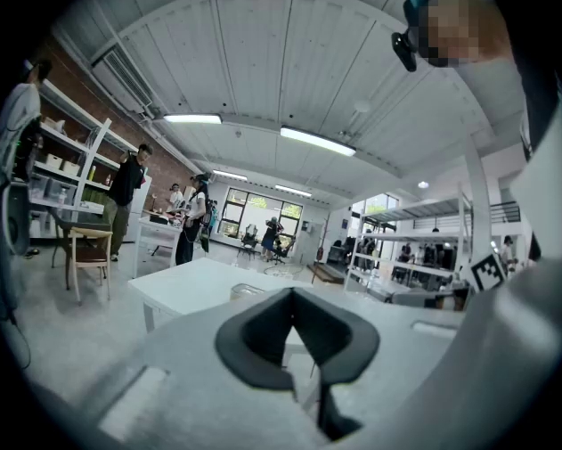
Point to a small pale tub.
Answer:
(248, 290)

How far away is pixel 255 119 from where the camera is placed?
201.5 cm

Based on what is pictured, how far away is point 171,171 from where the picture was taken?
3383mm

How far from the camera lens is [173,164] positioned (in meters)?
3.351

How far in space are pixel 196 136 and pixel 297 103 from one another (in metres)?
2.713

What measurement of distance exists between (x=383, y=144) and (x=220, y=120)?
2.807m

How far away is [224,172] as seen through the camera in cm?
420.8

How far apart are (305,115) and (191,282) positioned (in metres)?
2.504

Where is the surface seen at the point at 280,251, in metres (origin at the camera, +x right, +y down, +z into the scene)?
(-0.031, 0.902, 4.474)

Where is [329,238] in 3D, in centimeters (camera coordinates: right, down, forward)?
(199.9, 55.1, 527.8)

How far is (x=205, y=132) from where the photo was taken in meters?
2.579

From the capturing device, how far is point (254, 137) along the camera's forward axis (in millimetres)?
2602

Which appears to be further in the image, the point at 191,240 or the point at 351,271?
the point at 351,271

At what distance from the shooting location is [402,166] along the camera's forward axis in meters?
2.054

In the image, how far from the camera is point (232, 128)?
2.395 metres

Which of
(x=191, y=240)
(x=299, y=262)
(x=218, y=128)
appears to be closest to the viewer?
(x=191, y=240)

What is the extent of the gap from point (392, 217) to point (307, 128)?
2375 mm
